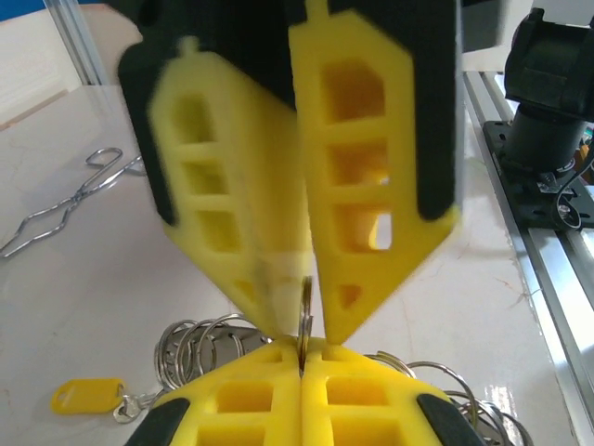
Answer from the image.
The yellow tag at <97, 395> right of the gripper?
No.
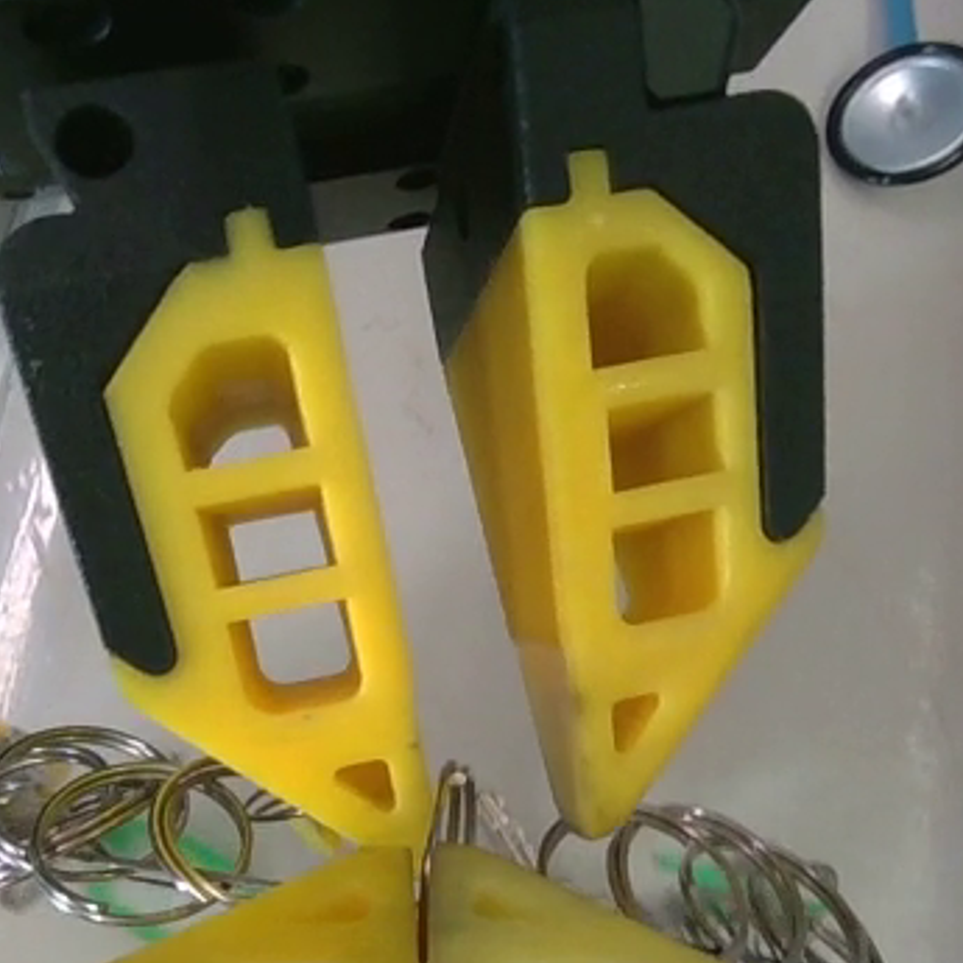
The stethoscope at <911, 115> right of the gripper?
Yes.
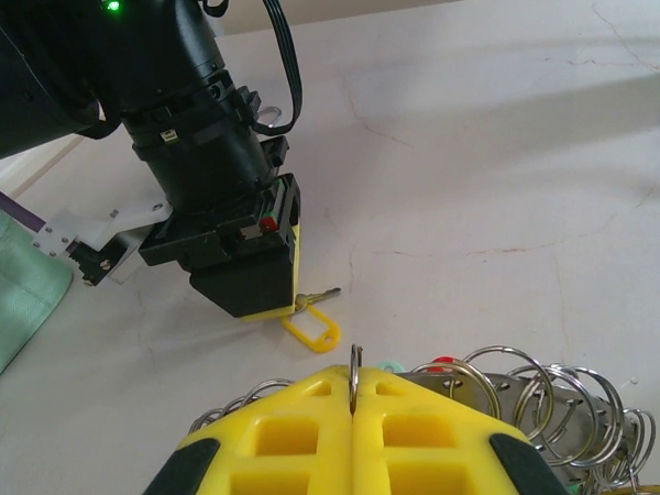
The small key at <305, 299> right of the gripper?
No.
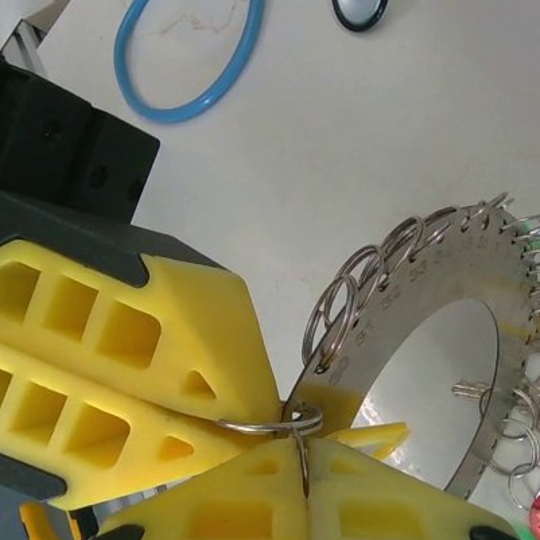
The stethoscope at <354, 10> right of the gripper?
Yes.
